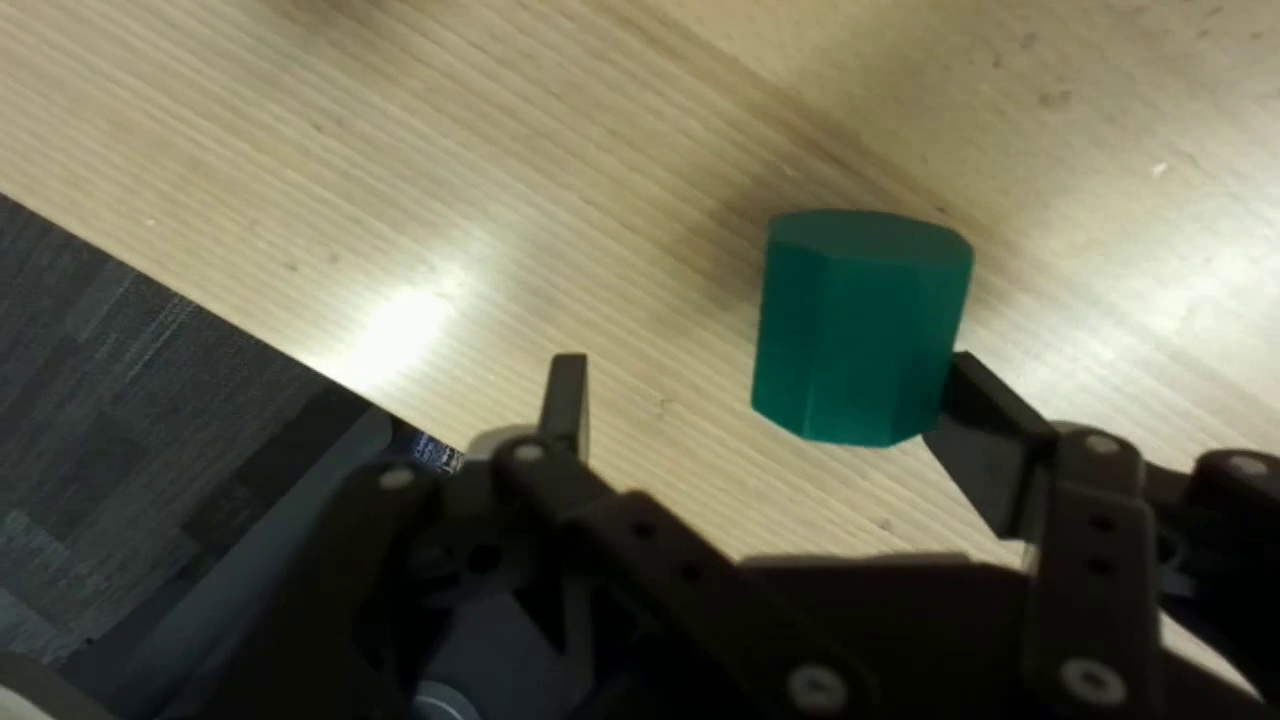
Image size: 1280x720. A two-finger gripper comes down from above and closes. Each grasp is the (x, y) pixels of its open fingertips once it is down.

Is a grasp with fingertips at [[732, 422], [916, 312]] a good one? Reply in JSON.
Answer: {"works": false, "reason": "finger_hits_object"}

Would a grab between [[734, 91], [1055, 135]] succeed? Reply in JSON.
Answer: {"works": false, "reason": "misses"}

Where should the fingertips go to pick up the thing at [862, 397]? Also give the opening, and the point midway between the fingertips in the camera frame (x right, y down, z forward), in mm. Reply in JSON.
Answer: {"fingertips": [[709, 296], [987, 312]], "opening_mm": 59, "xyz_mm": [44, -13, 160]}

